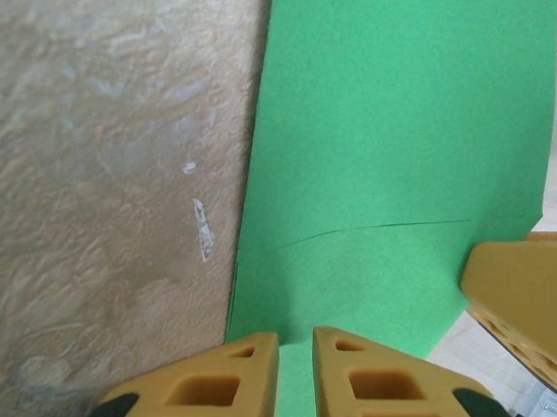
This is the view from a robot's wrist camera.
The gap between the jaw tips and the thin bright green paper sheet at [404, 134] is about 60 mm.
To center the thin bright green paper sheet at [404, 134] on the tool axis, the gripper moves 29 mm right and 42 mm up.
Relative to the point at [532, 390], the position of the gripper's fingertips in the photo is higher.
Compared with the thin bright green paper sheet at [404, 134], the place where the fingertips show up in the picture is lower.
